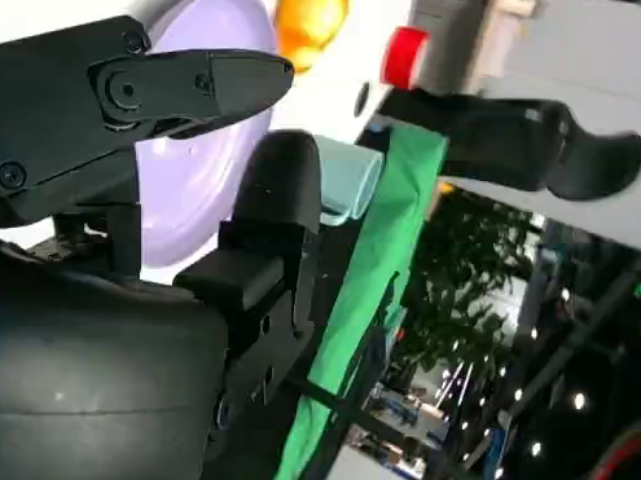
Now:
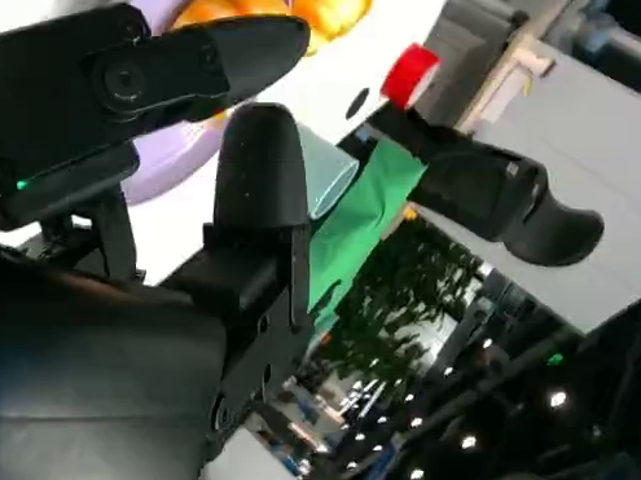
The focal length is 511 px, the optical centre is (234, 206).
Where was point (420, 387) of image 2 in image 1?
[510, 358]
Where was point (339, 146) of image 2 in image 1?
[358, 144]
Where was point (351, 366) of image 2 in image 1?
[434, 356]
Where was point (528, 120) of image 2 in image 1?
[533, 63]
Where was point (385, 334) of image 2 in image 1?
[457, 314]
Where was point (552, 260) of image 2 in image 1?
[601, 192]
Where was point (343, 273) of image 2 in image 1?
[398, 264]
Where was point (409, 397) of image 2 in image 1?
[502, 372]
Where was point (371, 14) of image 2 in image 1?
[351, 16]
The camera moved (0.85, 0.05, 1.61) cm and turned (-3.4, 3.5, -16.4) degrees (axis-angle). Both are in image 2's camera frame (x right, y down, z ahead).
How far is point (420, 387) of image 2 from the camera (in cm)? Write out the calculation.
Match in image 1: (510, 358)
Lens distortion: small
Corrected for the turn = (510, 358) rotated by (3.4, -3.5, 16.4) degrees = (420, 386)
Parallax in y = 386 - 387 = -1 px, too small to triangulate
Depth by eye ≈ 466.8 cm
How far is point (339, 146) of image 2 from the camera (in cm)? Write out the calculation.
Match in image 1: (358, 144)
Lens distortion: small
Corrected for the turn = (358, 144) rotated by (3.4, -3.5, 16.4) degrees = (343, 147)
Parallax in x = 343 - 339 = 4 px, too small to triangulate
Depth by eye ≈ 120.4 cm
